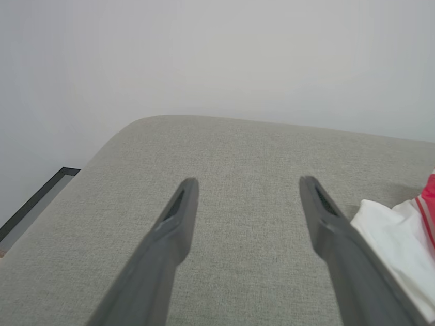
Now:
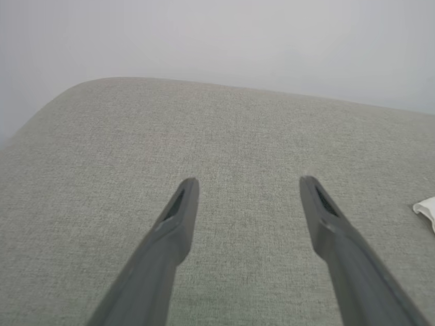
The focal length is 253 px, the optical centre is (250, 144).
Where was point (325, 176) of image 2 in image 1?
[335, 190]
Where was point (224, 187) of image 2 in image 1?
[257, 197]
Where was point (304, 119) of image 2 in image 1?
[318, 147]
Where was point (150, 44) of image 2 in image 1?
[192, 88]
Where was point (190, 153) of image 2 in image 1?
[230, 172]
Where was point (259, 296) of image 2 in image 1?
[285, 271]
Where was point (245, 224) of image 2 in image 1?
[274, 223]
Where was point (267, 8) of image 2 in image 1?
[287, 58]
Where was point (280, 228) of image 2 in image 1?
[300, 226]
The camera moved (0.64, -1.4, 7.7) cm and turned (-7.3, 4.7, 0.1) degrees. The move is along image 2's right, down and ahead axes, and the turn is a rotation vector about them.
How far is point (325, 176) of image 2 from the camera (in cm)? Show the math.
Match in image 1: (335, 190)
Lens distortion: small
With the camera's turn undone = (335, 190) rotated by (7.3, -4.7, -0.1) degrees = (311, 156)
Parallax in y = 156 - 176 = -20 px
Pixels from centre = 156 - 144 = 12 px
Depth = (focal length × move down - pixels from centre × move ahead) / parallax = (253 × (-1.4) - 12 × 7.7) / (-20) = (-354.2 - 92.4) / (-20) = -446.6 / (-20) = 22.3 cm
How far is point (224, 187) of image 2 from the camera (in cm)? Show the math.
Match in image 1: (257, 197)
Lens distortion: small
With the camera's turn undone = (257, 197) rotated by (7.3, -4.7, -0.1) degrees = (236, 164)
Parallax in y = 164 - 187 = -23 px
Pixels from centre = 164 - 144 = 20 px
Depth = (focal length × move down - pixels from centre × move ahead) / parallax = (253 × (-1.4) - 20 × 7.7) / (-23) = (-354.2 - 154) / (-23) = -508.2 / (-23) = 22.1 cm
